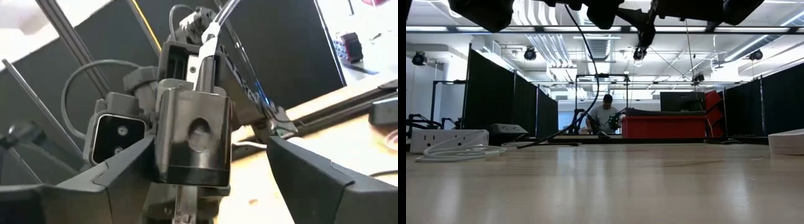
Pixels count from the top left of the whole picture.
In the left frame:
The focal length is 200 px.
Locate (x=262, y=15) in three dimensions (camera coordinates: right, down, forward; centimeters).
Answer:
(42.2, -61.6, 130.0)

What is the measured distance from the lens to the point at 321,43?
1294 mm

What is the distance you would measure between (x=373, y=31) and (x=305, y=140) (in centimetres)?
360.8

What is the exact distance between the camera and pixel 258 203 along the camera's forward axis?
0.431 meters

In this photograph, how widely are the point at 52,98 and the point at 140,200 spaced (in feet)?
6.671

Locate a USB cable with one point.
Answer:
(205, 62)

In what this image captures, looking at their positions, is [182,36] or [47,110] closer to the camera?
[182,36]

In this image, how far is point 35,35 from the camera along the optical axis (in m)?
2.082

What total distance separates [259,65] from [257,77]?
82 millimetres

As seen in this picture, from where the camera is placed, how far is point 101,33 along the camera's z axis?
165.0cm

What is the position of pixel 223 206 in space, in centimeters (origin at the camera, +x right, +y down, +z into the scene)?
(6.1, 22.5, 47.3)

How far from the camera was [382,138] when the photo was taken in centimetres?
41.8

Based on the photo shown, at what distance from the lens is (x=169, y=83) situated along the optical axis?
171 mm

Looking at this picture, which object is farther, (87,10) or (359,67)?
(359,67)

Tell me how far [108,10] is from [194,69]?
5.712ft

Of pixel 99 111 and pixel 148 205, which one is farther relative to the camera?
pixel 99 111

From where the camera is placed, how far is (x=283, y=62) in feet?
4.499

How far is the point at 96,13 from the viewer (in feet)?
5.290
